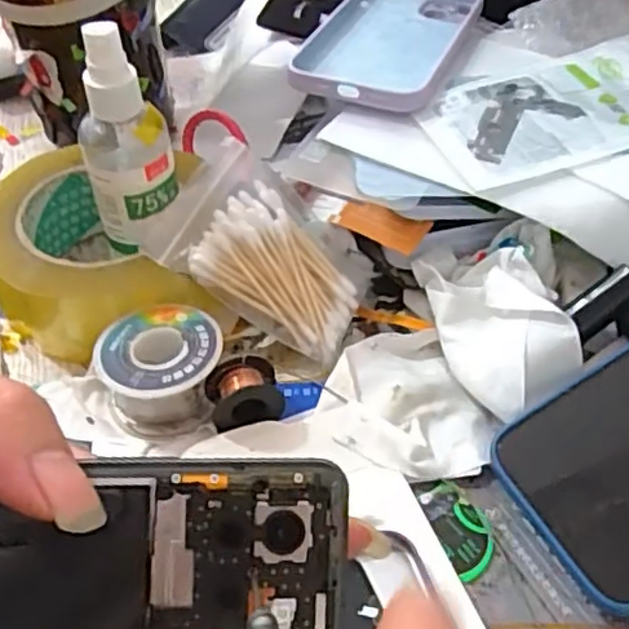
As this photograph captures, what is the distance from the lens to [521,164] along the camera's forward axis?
0.340 m

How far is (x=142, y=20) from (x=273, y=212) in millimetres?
155

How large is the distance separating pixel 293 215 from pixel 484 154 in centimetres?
9.5

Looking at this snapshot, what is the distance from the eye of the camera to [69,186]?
1.278 feet

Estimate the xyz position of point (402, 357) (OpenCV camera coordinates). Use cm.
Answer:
(4.1, 2.0, 34.6)

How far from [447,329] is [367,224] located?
69mm

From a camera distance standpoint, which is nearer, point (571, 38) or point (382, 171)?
point (382, 171)

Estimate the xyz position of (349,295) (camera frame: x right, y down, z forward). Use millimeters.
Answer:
(17, -9, 354)

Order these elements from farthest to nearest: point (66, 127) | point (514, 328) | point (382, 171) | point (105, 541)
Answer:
point (66, 127)
point (382, 171)
point (514, 328)
point (105, 541)

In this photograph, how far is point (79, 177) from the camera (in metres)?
0.390

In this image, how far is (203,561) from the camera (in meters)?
0.187

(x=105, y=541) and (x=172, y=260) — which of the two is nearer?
(x=105, y=541)

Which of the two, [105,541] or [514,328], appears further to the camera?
[514,328]

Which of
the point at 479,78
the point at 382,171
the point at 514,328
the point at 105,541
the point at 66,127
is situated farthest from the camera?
the point at 66,127

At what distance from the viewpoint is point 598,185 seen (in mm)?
328

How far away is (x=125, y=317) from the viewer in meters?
0.331

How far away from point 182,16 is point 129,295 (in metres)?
0.280

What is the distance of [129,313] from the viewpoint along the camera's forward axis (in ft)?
1.093

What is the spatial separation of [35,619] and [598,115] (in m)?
0.319

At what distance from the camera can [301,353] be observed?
347 mm

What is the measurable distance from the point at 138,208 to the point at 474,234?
0.525 feet

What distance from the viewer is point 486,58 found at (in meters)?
0.407

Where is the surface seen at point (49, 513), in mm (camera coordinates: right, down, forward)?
(-59, 44, 166)
